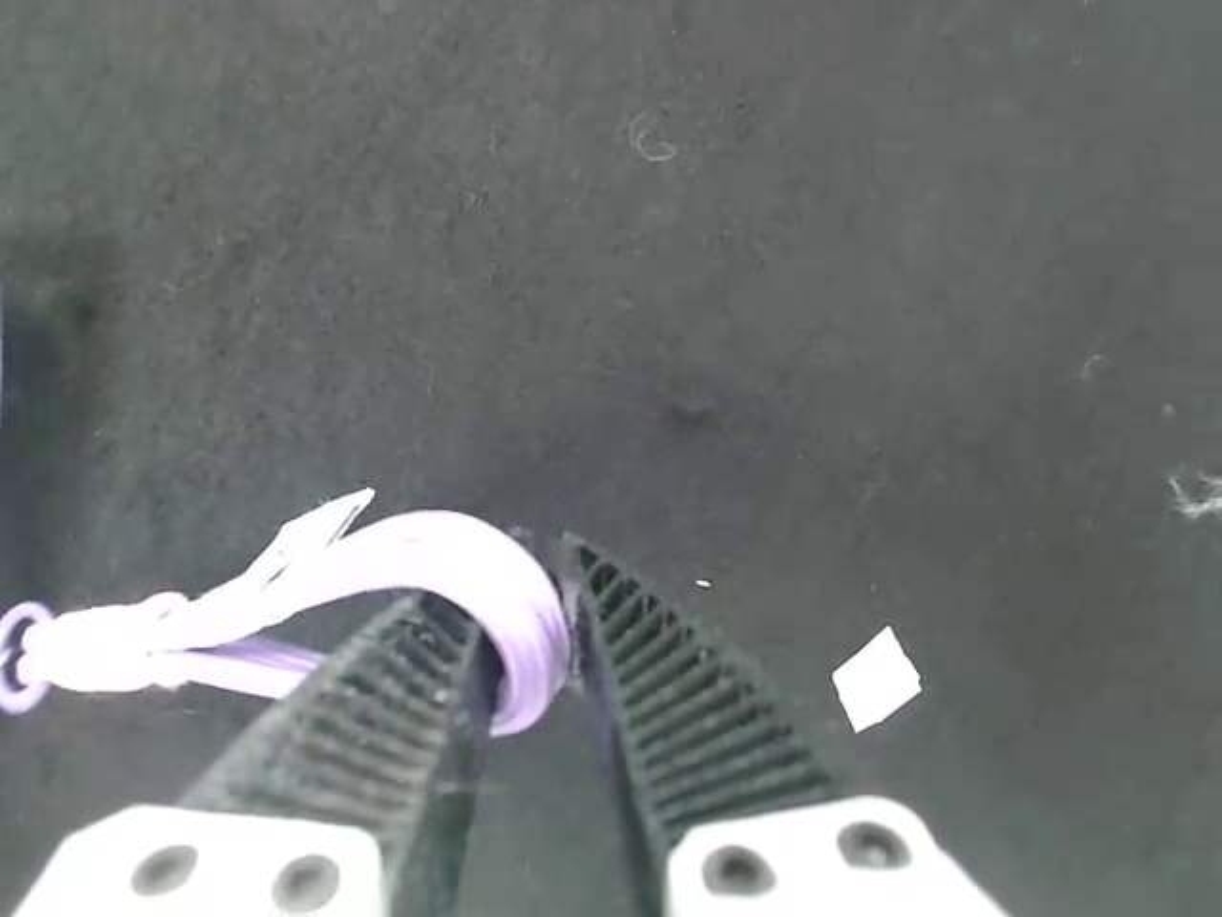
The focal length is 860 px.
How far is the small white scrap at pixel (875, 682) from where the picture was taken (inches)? ~9.7 inches
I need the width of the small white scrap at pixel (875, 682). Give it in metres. ~0.023 metres
